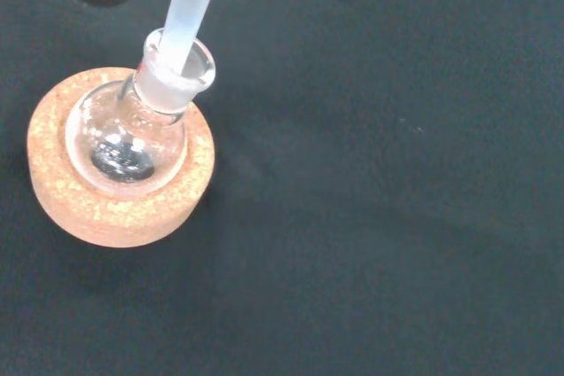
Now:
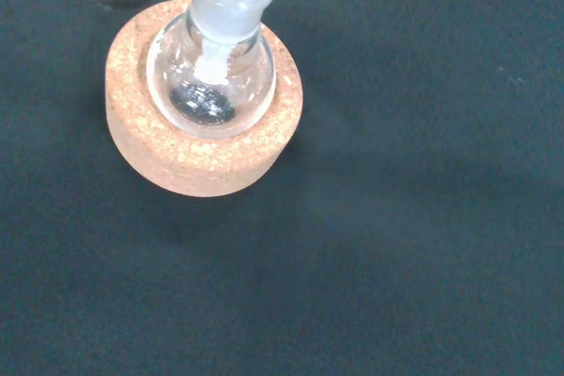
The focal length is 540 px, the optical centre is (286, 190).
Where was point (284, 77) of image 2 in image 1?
[197, 138]
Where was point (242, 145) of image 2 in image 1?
[156, 202]
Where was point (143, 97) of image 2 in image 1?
[62, 161]
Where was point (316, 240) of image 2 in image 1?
[230, 284]
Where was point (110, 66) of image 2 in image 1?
[31, 134]
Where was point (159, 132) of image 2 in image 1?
[76, 193]
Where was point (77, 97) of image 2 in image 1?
[2, 158]
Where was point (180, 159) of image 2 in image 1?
[96, 217]
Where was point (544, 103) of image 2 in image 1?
[441, 149]
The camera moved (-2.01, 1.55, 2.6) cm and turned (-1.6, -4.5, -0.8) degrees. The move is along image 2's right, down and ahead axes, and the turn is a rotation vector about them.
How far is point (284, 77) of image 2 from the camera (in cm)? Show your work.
Match in image 1: (197, 138)
Lens distortion: small
Corrected for the turn = (197, 138) rotated by (1.6, 4.5, 0.8) degrees = (241, 122)
Parallax in y = 122 - 77 = 45 px
Pixels from centre = 122 - 190 = -68 px
Depth = (focal length * move down - pixels from centre * move ahead) / parallax = (540 * 1.55 - (-68) * 2.6) / 45 = (837 - (-176.8)) / 45 = 1013.8 / 45 = 22.5 cm
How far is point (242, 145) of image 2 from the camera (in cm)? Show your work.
Match in image 1: (156, 202)
Lens distortion: small
Corrected for the turn = (156, 202) rotated by (1.6, 4.5, 0.8) degrees = (200, 185)
Parallax in x = 200 - 242 = -42 px
Pixels from centre = 200 - 286 = -86 px
Depth = (focal length * move right - pixels from centre * move ahead) / parallax = (540 * (-2.01) - (-86) * 2.6) / (-42) = (-1085.4 - (-223.6)) / (-42) = -861.8 / (-42) = 20.5 cm
